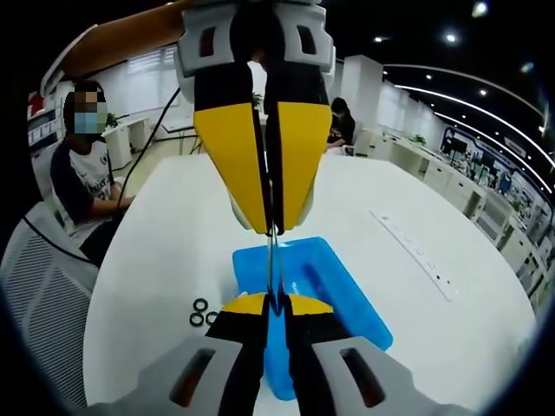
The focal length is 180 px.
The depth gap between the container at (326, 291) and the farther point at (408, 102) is 373 cm.
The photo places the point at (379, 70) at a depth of 290 cm.
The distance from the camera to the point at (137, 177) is 206 cm.
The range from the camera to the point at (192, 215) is 33 cm.
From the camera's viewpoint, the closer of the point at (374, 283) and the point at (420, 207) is the point at (374, 283).
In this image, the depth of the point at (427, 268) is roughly 26 cm.
